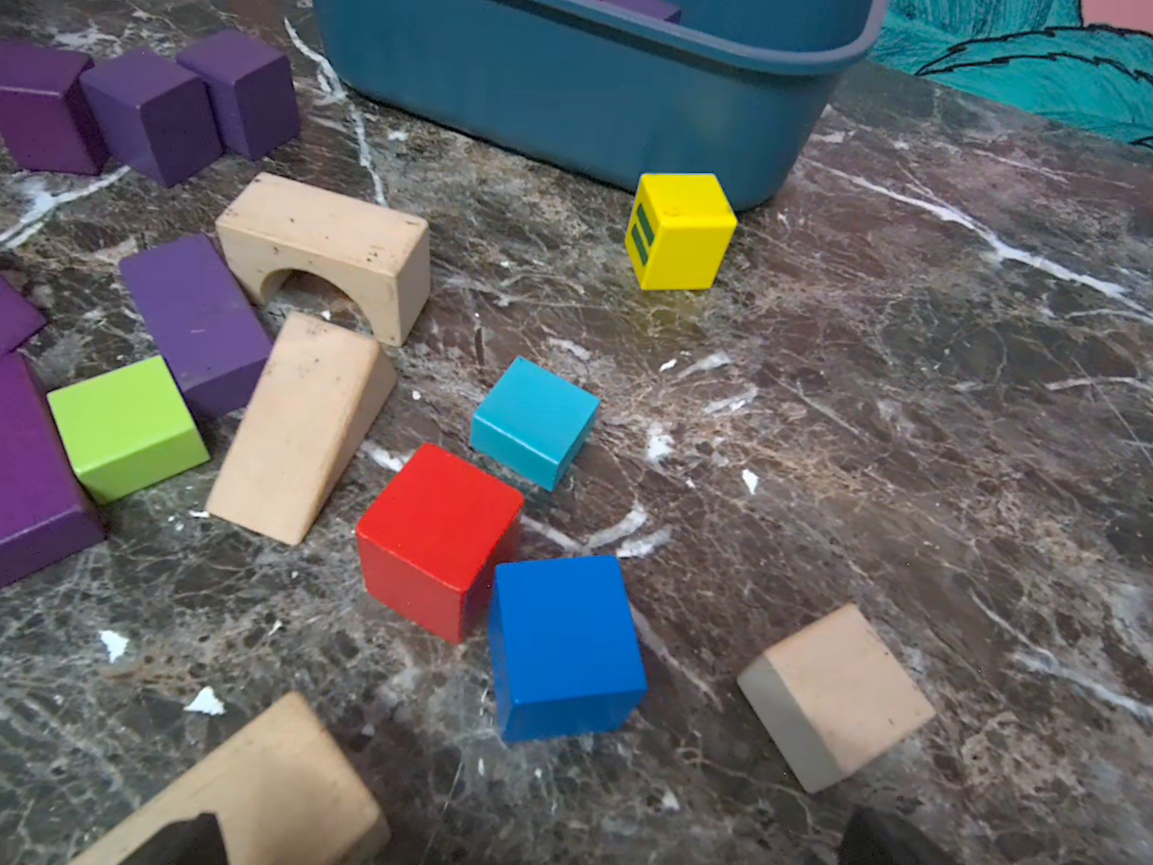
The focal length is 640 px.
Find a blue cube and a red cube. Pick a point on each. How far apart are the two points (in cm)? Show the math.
Blue cube: pixel (560, 646), depth ≈ 13.5 cm
Red cube: pixel (435, 538), depth ≈ 14.5 cm
Difference across the image ≈ 3.5 cm
Depth difference = 14.5 - 13.5 = 1.0 cm
Straight-line distance = √(difference across the image² + depth difference²) = √(3.5² + 1.0²) = 3.6 cm
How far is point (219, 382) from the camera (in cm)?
18.6
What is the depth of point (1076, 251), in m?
0.292
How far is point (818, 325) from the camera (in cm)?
24.5
